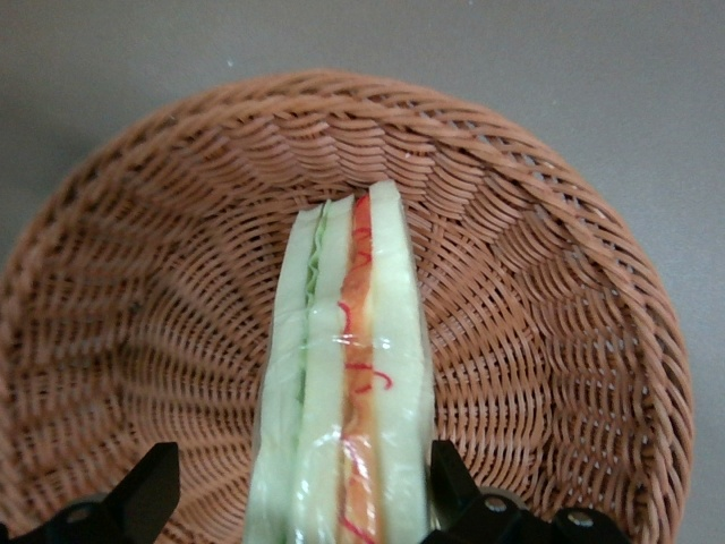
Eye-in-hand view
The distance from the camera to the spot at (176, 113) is 16 cm.
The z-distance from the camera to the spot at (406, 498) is 13 cm.
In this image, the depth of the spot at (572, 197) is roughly 16 cm.
